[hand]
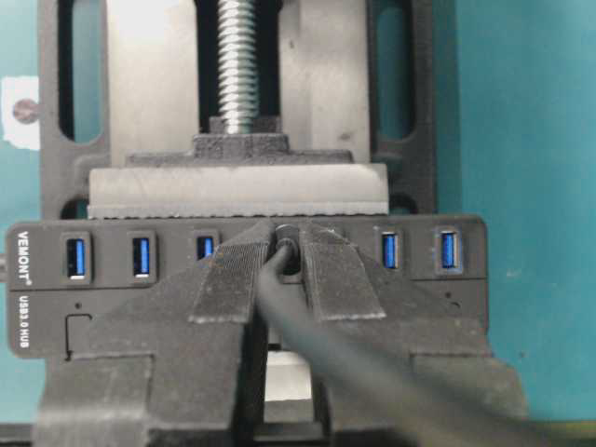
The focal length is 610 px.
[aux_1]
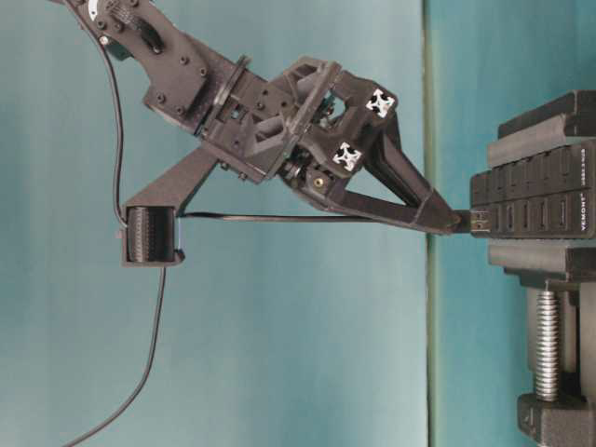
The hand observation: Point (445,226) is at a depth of 0.21 m.
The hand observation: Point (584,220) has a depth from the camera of 0.28 m.
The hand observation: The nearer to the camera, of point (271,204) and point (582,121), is point (271,204).
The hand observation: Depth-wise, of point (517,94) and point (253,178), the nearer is point (253,178).
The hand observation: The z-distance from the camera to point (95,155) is 0.25 m.
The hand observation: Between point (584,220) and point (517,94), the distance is 0.07 m.
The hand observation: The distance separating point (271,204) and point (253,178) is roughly 0.01 m.
